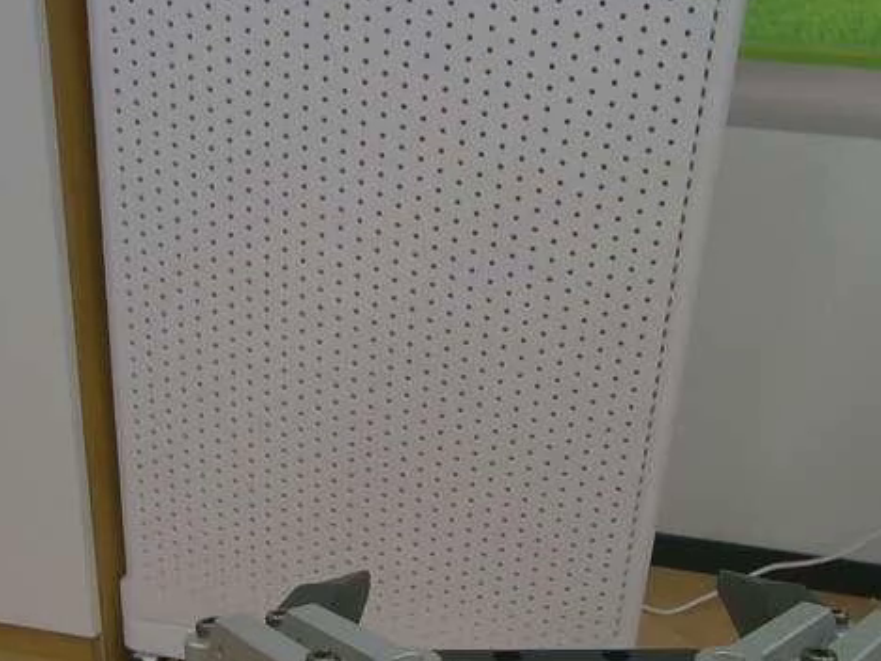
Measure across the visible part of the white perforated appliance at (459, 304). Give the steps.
Real span ≈ 53.8 cm
Edges: (110, 304), (689, 304)
Apparent span = 689 - 110 = 579 px
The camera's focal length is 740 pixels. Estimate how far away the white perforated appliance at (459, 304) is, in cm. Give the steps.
Depth = focal length * real span / apparent span = 740 * 53.8 / 579 = 68.8 cm
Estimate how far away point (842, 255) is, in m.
1.049
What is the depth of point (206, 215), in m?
0.663
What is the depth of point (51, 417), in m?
0.730
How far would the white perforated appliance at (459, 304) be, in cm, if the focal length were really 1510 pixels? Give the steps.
Depth = focal length * real span / apparent span = 1510 * 53.8 / 579 = 140.3 cm
